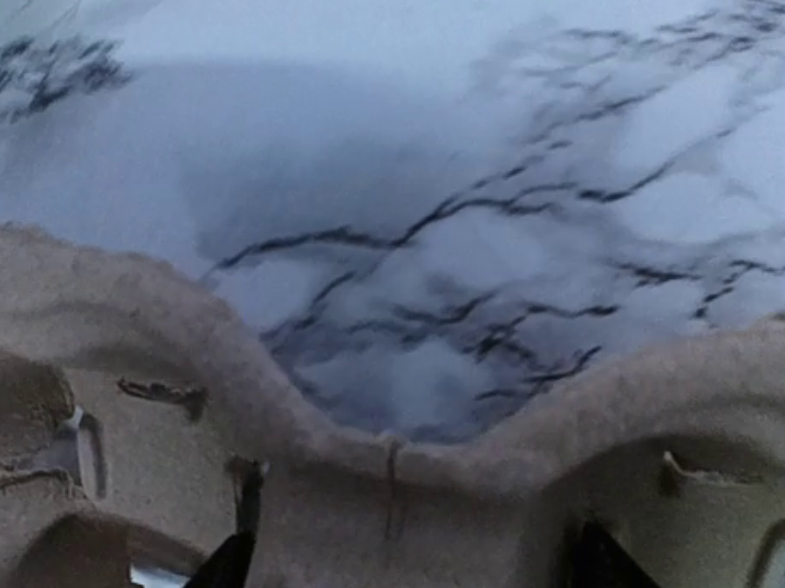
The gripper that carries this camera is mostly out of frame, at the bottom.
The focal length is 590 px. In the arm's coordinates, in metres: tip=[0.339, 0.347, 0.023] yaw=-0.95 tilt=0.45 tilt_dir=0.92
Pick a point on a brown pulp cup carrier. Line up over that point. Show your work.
Brown pulp cup carrier: at (77, 399)
Spot straight below the gripper: (416, 564)
Offset right in the image ≈ -0.070 m
Offset up in the image ≈ 0.026 m
Image right, in the arm's axes = (cos(yaw), sin(yaw)) = (cos(-0.95), sin(-0.95)) = (0.582, -0.813)
Image up, in the arm's axes = (-sin(yaw), cos(yaw)) = (0.813, 0.582)
Move = offset right · image right + offset up · image up = -0.070 · (0.582, -0.813) + 0.026 · (0.813, 0.582) = (-0.020, 0.072) m
New position = tip + move = (0.339, 0.347) + (-0.020, 0.072) = (0.319, 0.419) m
Length of the move = √((-0.020)² + 0.072²) = 0.075 m
Lined up before moving (within 0.02 m)? 0.075 ≥ 0.02, so no
